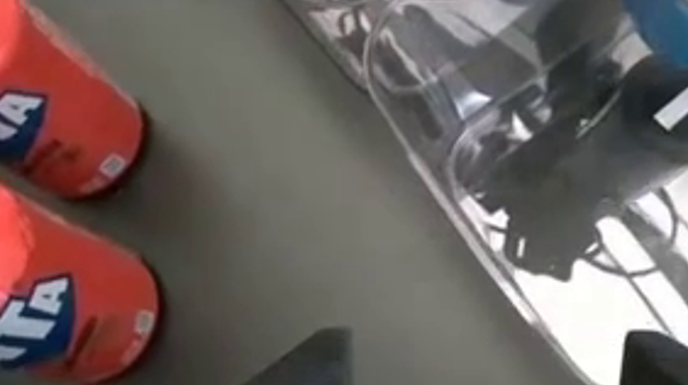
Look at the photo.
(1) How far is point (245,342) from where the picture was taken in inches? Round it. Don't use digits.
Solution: fourteen inches
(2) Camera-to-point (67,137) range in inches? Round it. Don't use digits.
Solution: fourteen inches
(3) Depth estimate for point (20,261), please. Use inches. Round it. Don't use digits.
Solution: eleven inches
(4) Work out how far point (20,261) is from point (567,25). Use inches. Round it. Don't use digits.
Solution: ten inches
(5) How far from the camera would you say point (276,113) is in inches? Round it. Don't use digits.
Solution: sixteen inches
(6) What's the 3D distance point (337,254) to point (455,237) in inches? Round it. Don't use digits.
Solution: two inches
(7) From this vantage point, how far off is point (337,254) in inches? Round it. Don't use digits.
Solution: fifteen inches
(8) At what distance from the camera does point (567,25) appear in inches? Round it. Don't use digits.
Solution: fifteen inches
